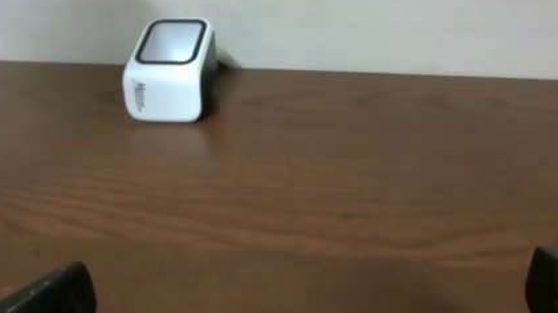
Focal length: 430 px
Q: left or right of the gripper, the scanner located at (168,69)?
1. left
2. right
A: 1
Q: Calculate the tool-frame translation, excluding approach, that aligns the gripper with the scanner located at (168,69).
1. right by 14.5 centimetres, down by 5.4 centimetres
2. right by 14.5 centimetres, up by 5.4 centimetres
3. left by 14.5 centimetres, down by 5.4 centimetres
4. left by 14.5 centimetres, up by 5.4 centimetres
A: 3
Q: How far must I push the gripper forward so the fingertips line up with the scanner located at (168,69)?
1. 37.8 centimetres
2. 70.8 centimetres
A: 1
